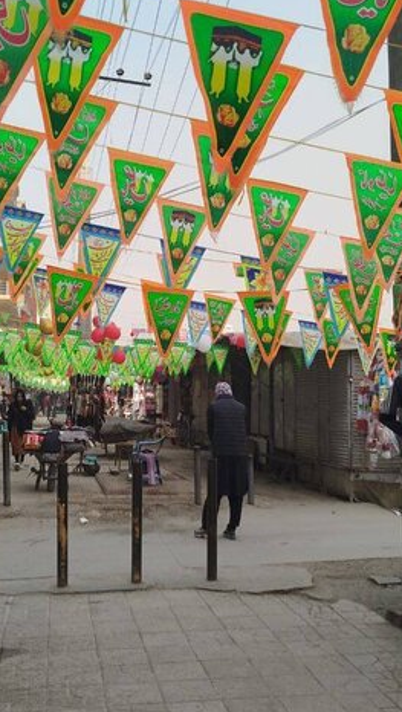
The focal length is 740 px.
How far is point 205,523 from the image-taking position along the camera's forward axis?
8967 mm

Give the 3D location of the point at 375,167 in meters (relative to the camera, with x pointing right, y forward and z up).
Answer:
(2.02, 8.64, 2.19)

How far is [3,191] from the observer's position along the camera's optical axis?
28.6ft

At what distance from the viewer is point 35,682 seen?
4.40 meters

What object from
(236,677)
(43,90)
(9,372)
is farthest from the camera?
(9,372)

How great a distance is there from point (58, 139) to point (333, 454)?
9.11 metres

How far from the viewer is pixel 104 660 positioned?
4.77 meters

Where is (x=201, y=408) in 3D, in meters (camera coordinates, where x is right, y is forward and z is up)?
(-0.01, 24.27, -1.74)

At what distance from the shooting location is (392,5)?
5295 millimetres

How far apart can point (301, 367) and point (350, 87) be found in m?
10.3

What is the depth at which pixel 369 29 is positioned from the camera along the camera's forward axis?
210 inches

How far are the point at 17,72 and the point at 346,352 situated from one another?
9.09m

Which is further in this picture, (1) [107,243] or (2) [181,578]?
(1) [107,243]

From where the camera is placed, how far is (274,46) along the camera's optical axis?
584 cm

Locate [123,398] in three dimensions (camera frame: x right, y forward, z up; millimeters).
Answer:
(-5336, 50209, -2878)

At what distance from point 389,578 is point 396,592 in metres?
0.36

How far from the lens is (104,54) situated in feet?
20.7

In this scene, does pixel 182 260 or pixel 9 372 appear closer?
pixel 182 260

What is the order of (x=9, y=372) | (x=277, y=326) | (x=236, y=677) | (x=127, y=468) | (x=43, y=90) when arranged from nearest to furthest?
(x=236, y=677)
(x=43, y=90)
(x=277, y=326)
(x=127, y=468)
(x=9, y=372)

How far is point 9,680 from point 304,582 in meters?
3.16

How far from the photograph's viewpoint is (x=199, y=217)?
1089cm

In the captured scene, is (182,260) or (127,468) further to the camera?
(127,468)

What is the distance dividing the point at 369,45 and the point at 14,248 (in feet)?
25.6
